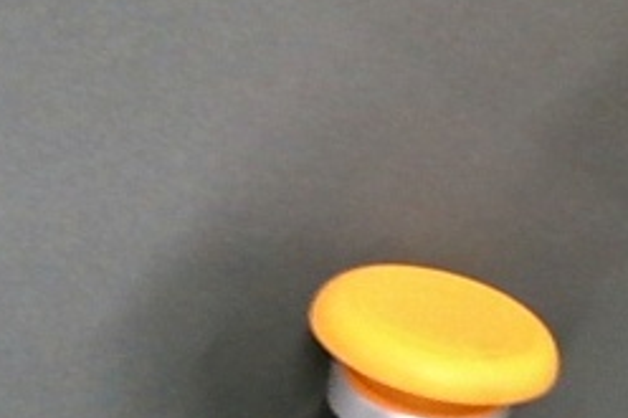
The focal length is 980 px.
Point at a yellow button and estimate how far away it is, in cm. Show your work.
Location: (429, 335)
Opposite edges: (313, 310), (556, 371)
Size in pixels = √((556 - 313)² + (371 - 310)²) = 251 px
Physical size ≈ 3.8 cm
Depth = focal length × physical size / size in pixels = 980 × 3.8 / 251 = 14.8 cm
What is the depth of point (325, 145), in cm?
16.2
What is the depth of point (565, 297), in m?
0.176
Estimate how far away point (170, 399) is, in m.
0.170
